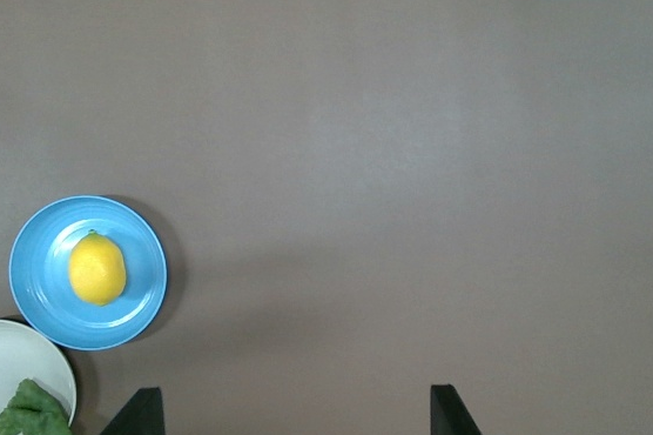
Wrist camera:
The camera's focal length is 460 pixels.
Operator: What is the distance that the fingertips are from the lemon at x=98, y=269, in mm? Digits only.
Robot: 450
